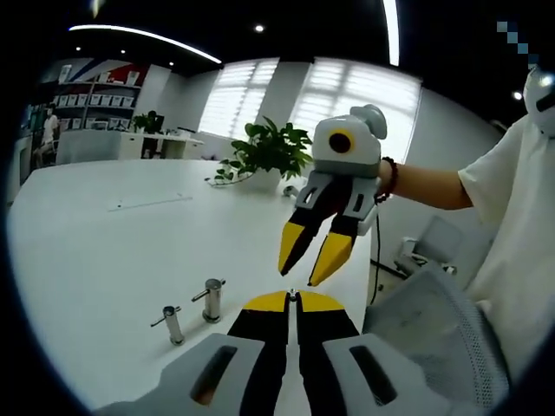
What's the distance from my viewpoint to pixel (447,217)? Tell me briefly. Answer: Its depth is about 173cm.
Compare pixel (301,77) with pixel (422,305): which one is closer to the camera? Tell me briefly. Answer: Looks like pixel (422,305).
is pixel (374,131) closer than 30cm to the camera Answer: Yes.
